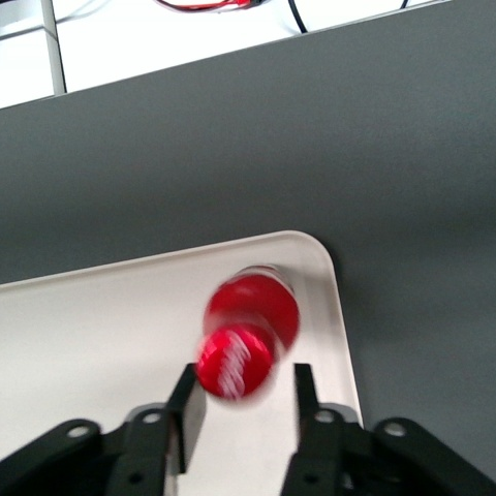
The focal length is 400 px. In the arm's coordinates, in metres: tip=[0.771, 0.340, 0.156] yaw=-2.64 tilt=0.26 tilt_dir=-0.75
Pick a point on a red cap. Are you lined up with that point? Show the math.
Red cap: at (237, 355)
Spot straight below the gripper: (243, 385)
Error right in the image ≈ 0.001 m
Error up in the image ≈ 0.014 m
Image right, in the arm's axes = (cos(yaw), sin(yaw)) = (cos(-2.64), sin(-2.64)) = (-0.877, -0.481)
Image up, in the arm's axes = (-sin(yaw), cos(yaw)) = (0.481, -0.877)
Move = error right × image right + error up × image up = 0.001 × (-0.877, -0.481) + 0.014 × (0.481, -0.877) = (0.006, -0.013) m
New position = tip + move = (0.771, 0.340) + (0.006, -0.013) = (0.777, 0.327) m
Distance to move = √(0.006² + (-0.013)²) = 0.014 m
Lined up (within 0.02 m)? 0.014 < 0.02, so yes
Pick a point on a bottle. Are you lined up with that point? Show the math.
Bottle: at (250, 314)
Spot straight below the gripper: (243, 385)
Error right in the image ≈ 0.002 m
Error up in the image ≈ 0.027 m
Image right, in the arm's axes = (cos(yaw), sin(yaw)) = (cos(-2.64), sin(-2.64)) = (-0.877, -0.481)
Image up, in the arm's axes = (-sin(yaw), cos(yaw)) = (0.481, -0.877)
Move = error right × image right + error up × image up = 0.002 × (-0.877, -0.481) + 0.027 × (0.481, -0.877) = (0.011, -0.025) m
New position = tip + move = (0.771, 0.340) + (0.011, -0.025) = (0.782, 0.315) m
Distance to move = √(0.011² + (-0.025)²) = 0.027 m
Lined up (within 0.02 m)? 0.027 ≥ 0.02, so no
